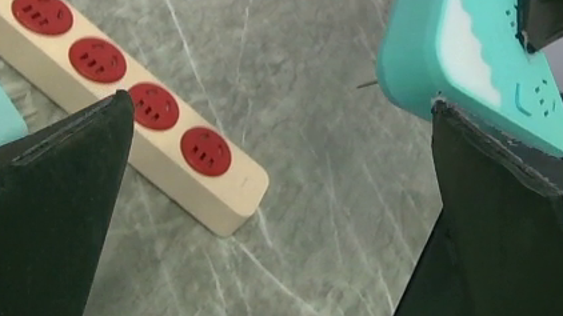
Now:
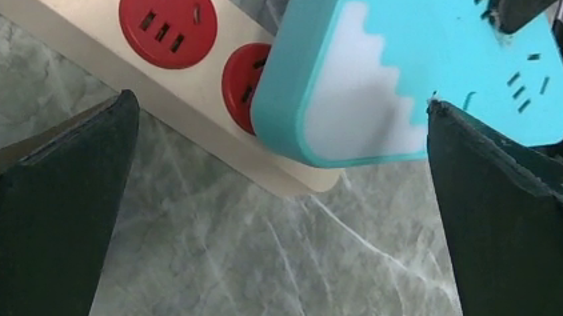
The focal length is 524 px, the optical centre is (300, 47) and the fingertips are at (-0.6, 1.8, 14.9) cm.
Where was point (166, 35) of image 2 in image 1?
[149, 112]
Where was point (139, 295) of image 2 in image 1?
[113, 275]
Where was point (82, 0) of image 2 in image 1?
[105, 90]
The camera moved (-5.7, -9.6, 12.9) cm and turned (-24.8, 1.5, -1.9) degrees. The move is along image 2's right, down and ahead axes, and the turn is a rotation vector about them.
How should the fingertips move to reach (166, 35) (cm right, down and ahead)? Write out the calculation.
Same point in image 1: (149, 112)
Lens distortion: small
Corrected for the turn = (149, 112) rotated by (24.8, -1.5, 1.9) degrees = (129, -127)
Disparity in y = -127 − 35 = -162 px
Pixels from centre = -127 − 47 = -174 px
Depth = (focal length × move down − pixels from centre × move ahead) / disparity = (524 × (-9.6) − (-174) × 12.9) / (-162) = (-5030.4 − (-2244.6)) / (-162) = -2785.8 / (-162) = 17.2 cm
Right of the camera = (x − centre x) × depth / focal length = (166 − 300) × 17.2 / 524 = -4.4 cm
Down from the camera = (y − centre y) × depth / focal length = (35 − 47) × 17.2 / 524 = -0.4 cm
From the fingertips = (right, down, depth) − fingertips = (-4.4, -0.4, 17.2) − (-0.6, 1.8, 14.9) = (-3.8, -2.2, 2.3) cm
Between the fingers? no
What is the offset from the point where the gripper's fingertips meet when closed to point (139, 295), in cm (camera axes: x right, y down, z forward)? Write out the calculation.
Same point in image 1: (113, 275)
Lens distortion: small
Corrected for the turn = (113, 275) rotated by (24.8, -1.5, 1.9) degrees = (110, 30)
Disparity in y = 30 − 295 = -265 px
Pixels from centre = 30 − 47 = -17 px
Depth = (focal length × move down − pixels from centre × move ahead) / disparity = (524 × (-9.6) − (-17) × 12.9) / (-265) = (-5030.4 − (-219.3)) / (-265) = -4811.1 / (-265) = 18.2 cm
Right of the camera = (x − centre x) × depth / focal length = (139 − 300) × 18.2 / 524 = -5.6 cm
Down from the camera = (y − centre y) × depth / focal length = (295 − 47) × 18.2 / 524 = 8.6 cm
From the fingertips = (right, down, depth) − fingertips = (-5.6, 8.6, 18.2) − (-0.6, 1.8, 14.9) = (-5.0, 6.8, 3.3) cm
Between the fingers? no
